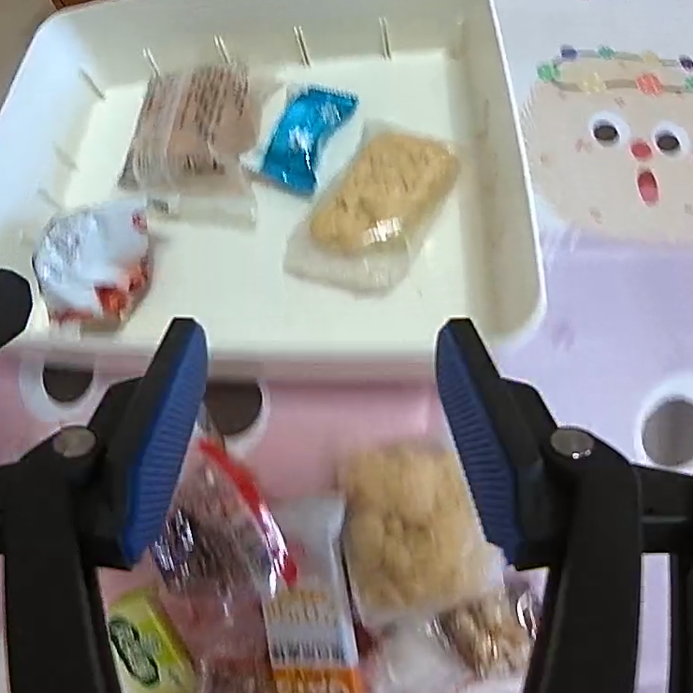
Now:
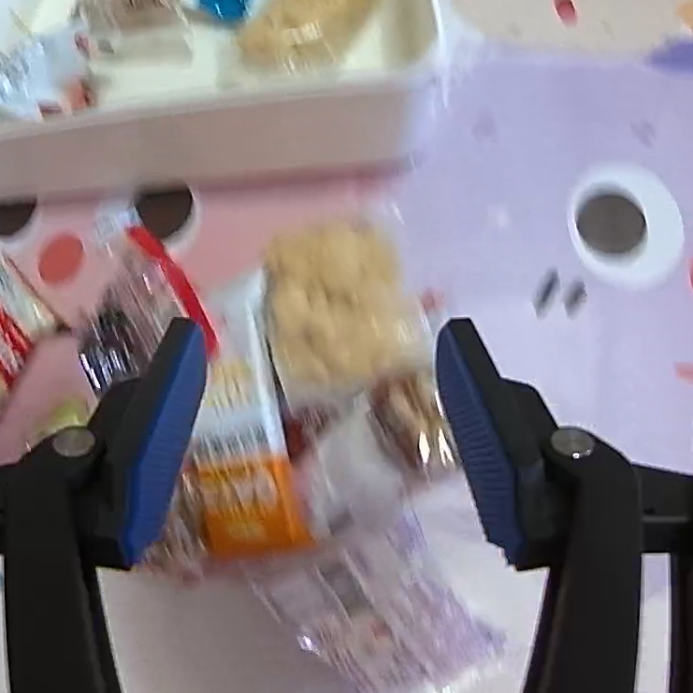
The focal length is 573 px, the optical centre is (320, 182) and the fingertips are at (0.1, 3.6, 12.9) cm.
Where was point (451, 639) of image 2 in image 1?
out of view
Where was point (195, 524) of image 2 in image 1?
out of view
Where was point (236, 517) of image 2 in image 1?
out of view
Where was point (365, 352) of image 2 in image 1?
[438, 580]
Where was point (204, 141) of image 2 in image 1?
[275, 355]
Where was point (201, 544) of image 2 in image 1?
out of view
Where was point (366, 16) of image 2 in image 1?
[444, 194]
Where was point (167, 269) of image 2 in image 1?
[242, 488]
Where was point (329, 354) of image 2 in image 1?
[404, 582]
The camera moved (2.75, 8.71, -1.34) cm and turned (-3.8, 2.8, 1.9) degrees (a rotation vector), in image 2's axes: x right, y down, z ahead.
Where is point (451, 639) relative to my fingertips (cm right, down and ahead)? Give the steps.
Match in image 1: out of view, so can't triangulate
Depth by eye ≈ 16.3 cm
Right of the camera ≈ 5.0 cm
Down from the camera ≈ 17.5 cm
From the fingertips = (right, down, depth) − fingertips = (5.0, 17.5, 16.3) − (0.1, 3.6, 12.9) = (4.9, 13.9, 3.4) cm
Would the fingertips close on that exact spot? no
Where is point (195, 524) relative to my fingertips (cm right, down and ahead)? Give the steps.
Match in image 1: out of view, so can't triangulate
Depth by eye ≈ 20.2 cm
Right of the camera ≈ -5.1 cm
Down from the camera ≈ 14.1 cm
From the fingertips = (right, down, depth) − fingertips = (-5.1, 14.1, 20.2) − (0.1, 3.6, 12.9) = (-5.2, 10.5, 7.3) cm
Would the fingertips close on that exact spot? no
